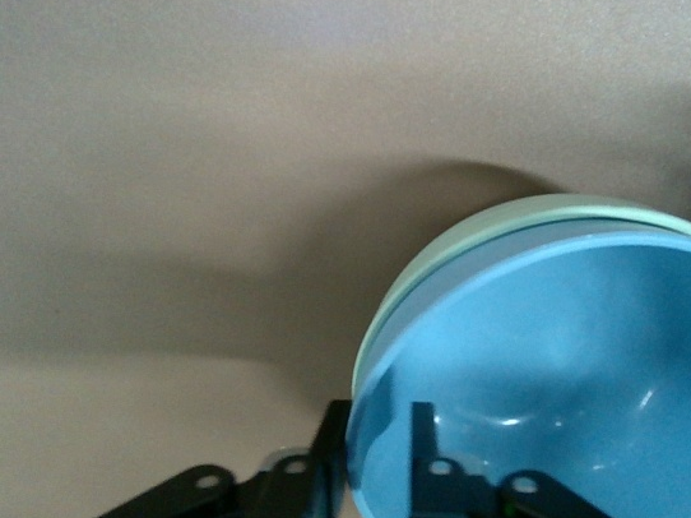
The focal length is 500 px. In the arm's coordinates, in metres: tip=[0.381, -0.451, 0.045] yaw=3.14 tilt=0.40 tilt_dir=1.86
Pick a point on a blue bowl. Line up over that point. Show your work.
Blue bowl: pixel (616, 357)
Where the gripper would land: (381, 448)
Error right in the picture: about 0.093 m
Error up in the picture: about 0.010 m
Picture right, in the arm's axes = (cos(yaw), sin(yaw)) = (cos(3.14), sin(3.14)) = (-1.000, 0.002)
Picture up, in the arm's axes = (-sin(yaw), cos(yaw)) = (-0.002, -1.000)
Move = error right * picture right + error up * picture up = 0.093 * (-1.000, 0.002) + 0.010 * (-0.002, -1.000) = (-0.093, -0.010) m
Target = tip + move = (0.381, -0.451) + (-0.093, -0.010) = (0.288, -0.461) m
Distance to move = sqrt((-0.093)^2 + (-0.010)^2) = 0.094 m
Lined up already (within 0.02 m)? 0.094 >= 0.02, so no
